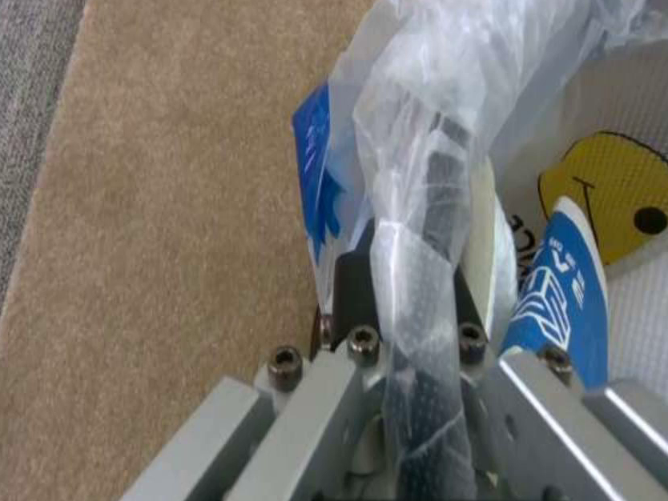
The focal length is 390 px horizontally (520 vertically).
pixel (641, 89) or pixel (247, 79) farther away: pixel (247, 79)
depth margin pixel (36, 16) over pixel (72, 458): 11.9 centimeters
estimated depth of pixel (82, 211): 38.6 centimeters
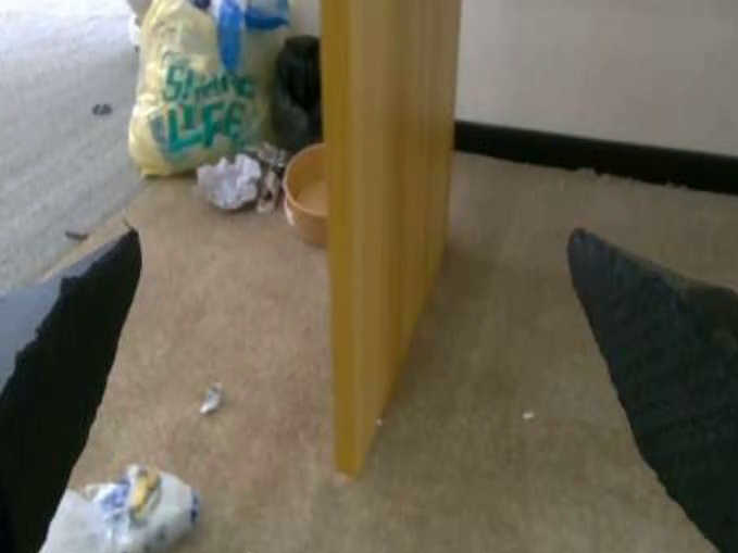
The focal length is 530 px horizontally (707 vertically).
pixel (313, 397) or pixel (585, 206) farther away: pixel (585, 206)
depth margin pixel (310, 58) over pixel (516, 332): 26.3 centimeters
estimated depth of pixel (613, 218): 86.5 centimeters
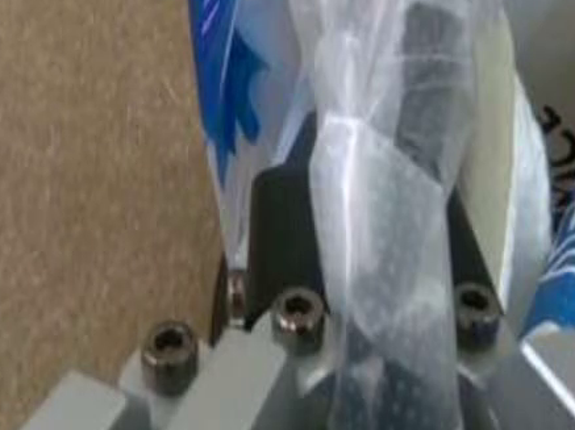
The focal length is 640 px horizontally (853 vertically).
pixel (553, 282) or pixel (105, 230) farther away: pixel (105, 230)
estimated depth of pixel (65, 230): 37.7 centimeters
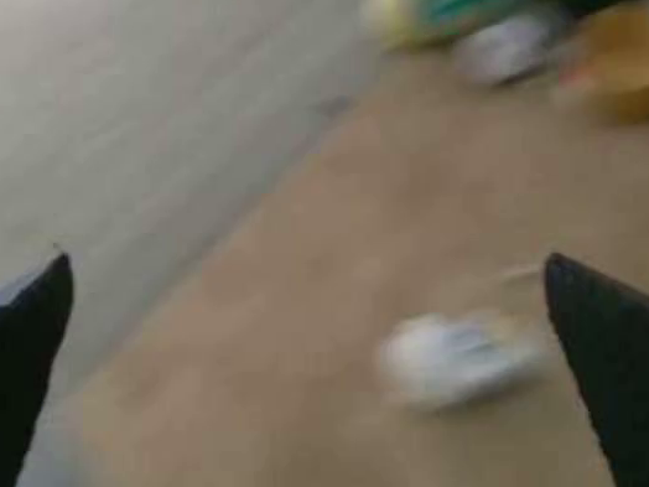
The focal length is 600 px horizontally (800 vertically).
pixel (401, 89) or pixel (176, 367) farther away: pixel (401, 89)
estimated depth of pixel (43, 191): 103.4 centimeters
